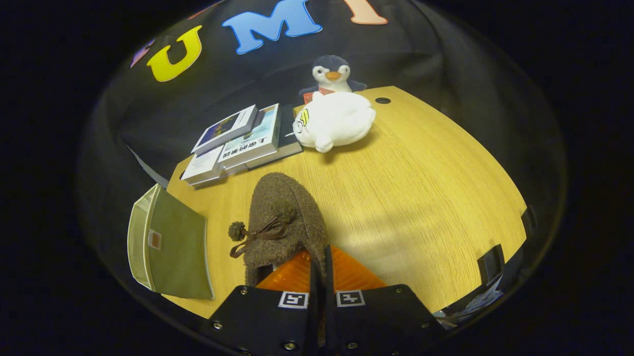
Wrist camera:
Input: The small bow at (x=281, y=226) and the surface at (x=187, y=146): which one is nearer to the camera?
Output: Of the small bow at (x=281, y=226) and the surface at (x=187, y=146), the one in front from the camera's view is the small bow at (x=281, y=226).
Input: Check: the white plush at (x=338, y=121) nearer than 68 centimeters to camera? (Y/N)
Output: Y
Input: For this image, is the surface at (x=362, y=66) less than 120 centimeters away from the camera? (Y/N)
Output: Y
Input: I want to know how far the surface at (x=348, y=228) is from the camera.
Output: The depth of the surface at (x=348, y=228) is 25 centimeters.
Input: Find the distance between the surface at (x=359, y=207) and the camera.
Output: The surface at (x=359, y=207) is at a depth of 26 centimeters.
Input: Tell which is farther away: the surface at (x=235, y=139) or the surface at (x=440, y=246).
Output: Of the surface at (x=235, y=139) and the surface at (x=440, y=246), the one sitting further away is the surface at (x=235, y=139).
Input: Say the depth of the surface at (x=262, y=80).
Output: The camera sees the surface at (x=262, y=80) at a depth of 53 centimeters.
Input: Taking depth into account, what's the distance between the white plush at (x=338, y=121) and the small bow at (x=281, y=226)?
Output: The distance of the white plush at (x=338, y=121) from the small bow at (x=281, y=226) is about 27 centimeters.
